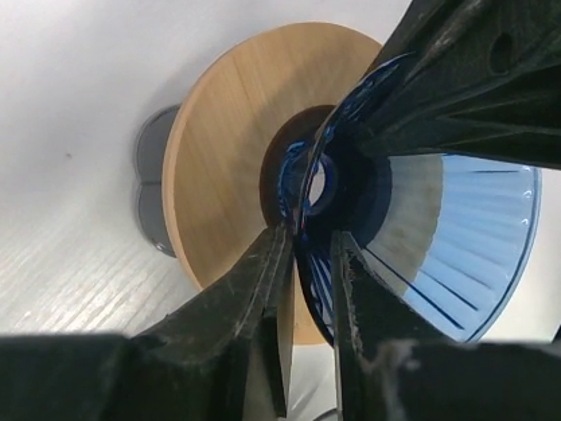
Which has the larger depth value, the spot at (297,11) or the spot at (455,148)? the spot at (297,11)
Point to the wooden collar, then give the depth in cm. Don't guess: give "None" if it isn't shown. (229,154), 17 centimetres
Depth-wise, which is further back, the blue dripper at (464,241) or the spot at (532,327)? Don't guess: give "None" if it isn't shown. the spot at (532,327)
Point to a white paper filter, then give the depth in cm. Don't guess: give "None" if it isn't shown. None
